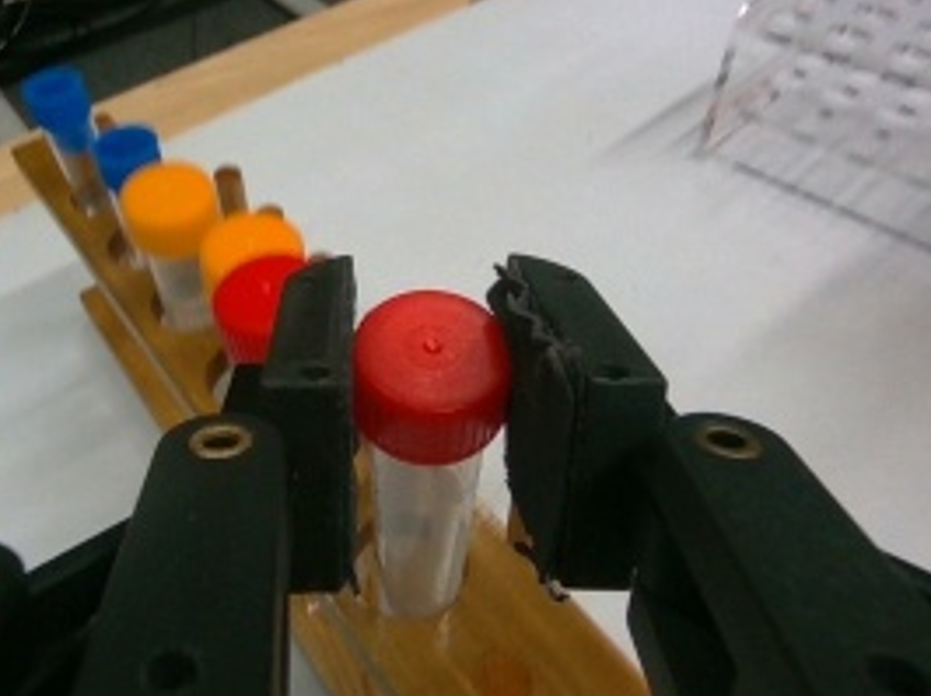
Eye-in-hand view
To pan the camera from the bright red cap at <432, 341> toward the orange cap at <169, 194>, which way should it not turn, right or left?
right
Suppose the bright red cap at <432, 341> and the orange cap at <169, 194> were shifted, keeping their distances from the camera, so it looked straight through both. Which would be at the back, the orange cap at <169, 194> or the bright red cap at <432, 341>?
the orange cap
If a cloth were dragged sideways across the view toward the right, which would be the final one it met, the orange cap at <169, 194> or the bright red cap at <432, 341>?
the bright red cap
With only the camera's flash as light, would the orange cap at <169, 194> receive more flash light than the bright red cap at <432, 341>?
no
